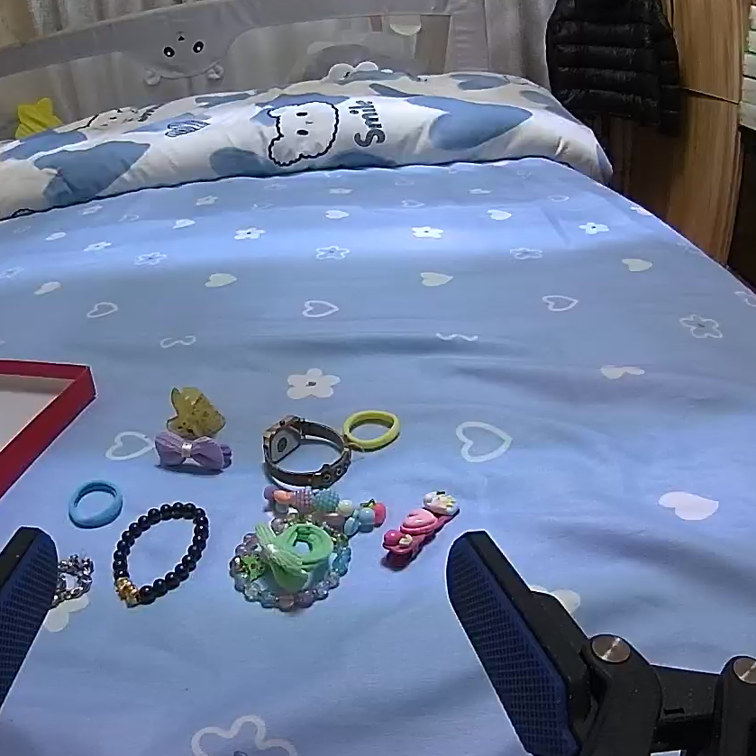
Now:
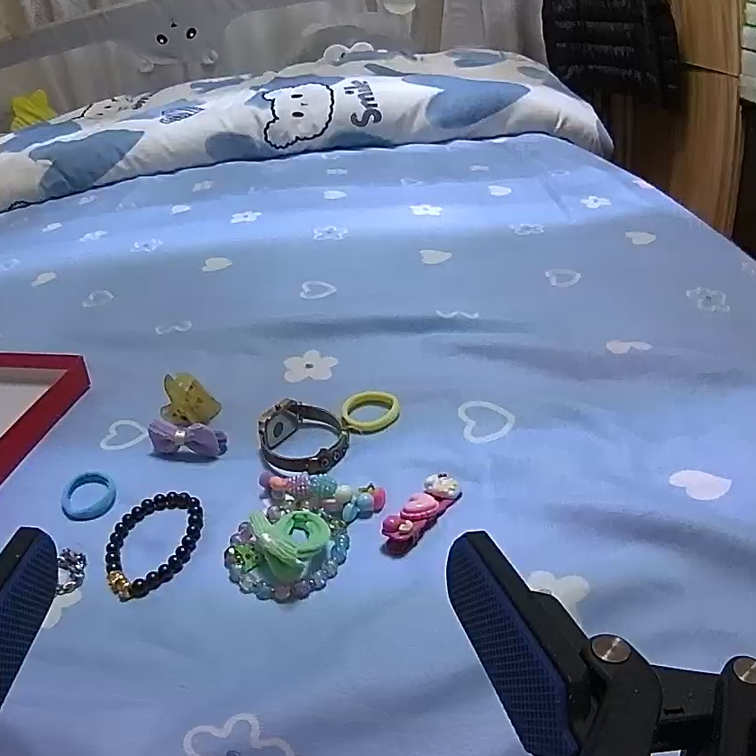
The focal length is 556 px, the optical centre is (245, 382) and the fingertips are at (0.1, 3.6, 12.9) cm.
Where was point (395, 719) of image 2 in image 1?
[392, 722]
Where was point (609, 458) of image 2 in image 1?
[601, 478]
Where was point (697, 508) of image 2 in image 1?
[685, 528]
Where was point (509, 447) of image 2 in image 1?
[505, 466]
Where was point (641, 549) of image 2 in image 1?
[630, 565]
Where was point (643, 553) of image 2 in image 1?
[632, 569]
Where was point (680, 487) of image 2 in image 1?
[669, 507]
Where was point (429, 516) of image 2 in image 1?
[428, 531]
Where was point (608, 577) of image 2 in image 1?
[598, 590]
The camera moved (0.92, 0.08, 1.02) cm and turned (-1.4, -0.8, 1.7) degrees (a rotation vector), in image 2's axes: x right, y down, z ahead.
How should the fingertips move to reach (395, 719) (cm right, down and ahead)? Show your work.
Match in image 1: (392, 722)
Lens distortion: too large to triangulate
Depth by eye ~ 18.1 cm
Right of the camera ~ 5.8 cm
Down from the camera ~ 13.0 cm
Offset = (right, down, depth) - fingertips = (5.8, 13.0, 18.1) - (0.1, 3.6, 12.9) = (5.7, 9.4, 5.2) cm
If I closed now, would that point be between the fingertips? no
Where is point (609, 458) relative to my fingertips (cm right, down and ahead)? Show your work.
Match in image 1: (601, 478)
Lens distortion: too large to triangulate
Depth by eye ~ 27.4 cm
Right of the camera ~ 21.4 cm
Down from the camera ~ 4.4 cm
Offset = (right, down, depth) - fingertips = (21.4, 4.4, 27.4) - (0.1, 3.6, 12.9) = (21.3, 0.8, 14.5) cm
If I closed now, would that point be between the fingertips? no
